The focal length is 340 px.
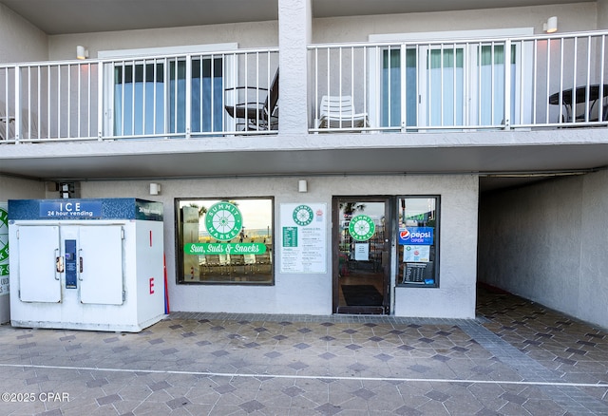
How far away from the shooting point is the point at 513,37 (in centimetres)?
441

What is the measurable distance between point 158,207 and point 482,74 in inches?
261

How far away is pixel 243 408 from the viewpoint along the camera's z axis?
3.47 metres

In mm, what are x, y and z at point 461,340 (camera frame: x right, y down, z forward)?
(2432, 2050, 5285)

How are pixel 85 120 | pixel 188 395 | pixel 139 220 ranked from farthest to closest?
pixel 85 120
pixel 139 220
pixel 188 395

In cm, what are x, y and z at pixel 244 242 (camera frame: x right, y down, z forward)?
(-119, 69, 684)

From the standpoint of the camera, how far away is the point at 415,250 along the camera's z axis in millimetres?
6527

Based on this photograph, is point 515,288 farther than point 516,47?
Yes

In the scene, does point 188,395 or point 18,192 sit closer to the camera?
point 188,395

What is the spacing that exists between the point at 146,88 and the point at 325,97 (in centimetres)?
376

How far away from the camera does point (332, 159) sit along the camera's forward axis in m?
5.16

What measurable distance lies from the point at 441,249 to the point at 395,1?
15.2 feet

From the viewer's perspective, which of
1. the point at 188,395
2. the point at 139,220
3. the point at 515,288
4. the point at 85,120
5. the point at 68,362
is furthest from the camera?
the point at 515,288

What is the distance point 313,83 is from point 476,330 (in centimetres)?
518

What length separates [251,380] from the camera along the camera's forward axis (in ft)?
13.3

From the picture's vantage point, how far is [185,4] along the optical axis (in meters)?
6.28

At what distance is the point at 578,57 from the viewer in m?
6.32

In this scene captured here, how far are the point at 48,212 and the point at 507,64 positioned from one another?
737 cm

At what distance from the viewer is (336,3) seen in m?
6.24

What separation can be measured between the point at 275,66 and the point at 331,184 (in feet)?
8.41

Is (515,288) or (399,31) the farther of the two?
(515,288)

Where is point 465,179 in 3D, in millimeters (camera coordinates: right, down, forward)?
(3006, -541, 6379)

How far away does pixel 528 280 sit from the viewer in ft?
26.7
